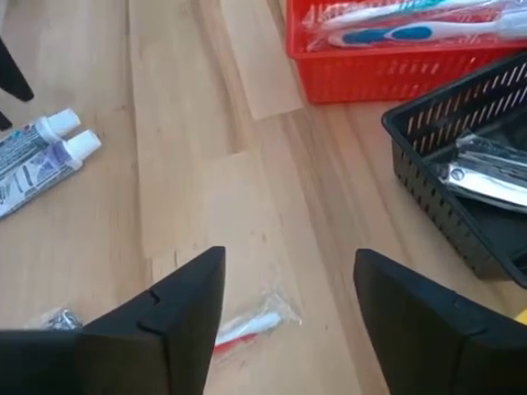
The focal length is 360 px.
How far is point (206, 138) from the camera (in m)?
0.28
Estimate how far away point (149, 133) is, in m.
0.28
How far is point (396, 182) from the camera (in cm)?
24.0
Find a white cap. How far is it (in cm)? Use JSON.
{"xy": [82, 144], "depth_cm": 26.3}
